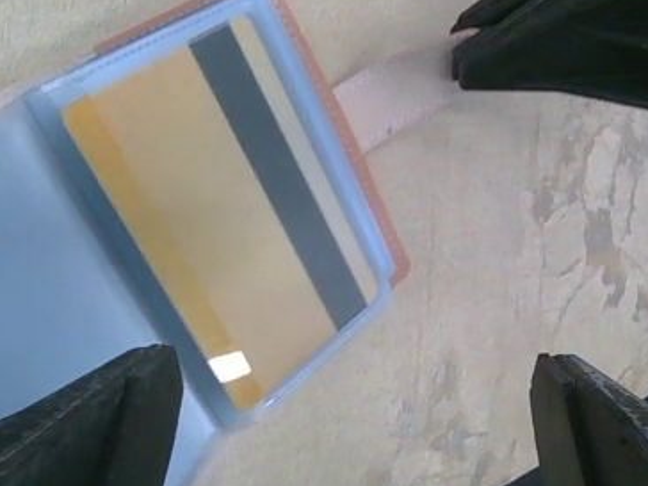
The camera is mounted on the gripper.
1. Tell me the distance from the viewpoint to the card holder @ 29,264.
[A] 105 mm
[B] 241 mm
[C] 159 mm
C
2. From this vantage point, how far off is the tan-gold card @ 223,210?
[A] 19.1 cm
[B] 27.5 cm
A
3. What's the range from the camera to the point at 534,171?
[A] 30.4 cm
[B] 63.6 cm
A
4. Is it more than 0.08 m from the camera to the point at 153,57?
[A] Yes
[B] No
A
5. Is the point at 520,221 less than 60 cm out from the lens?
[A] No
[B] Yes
B
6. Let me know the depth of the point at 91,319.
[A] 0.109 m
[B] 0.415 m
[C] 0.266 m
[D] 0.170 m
D
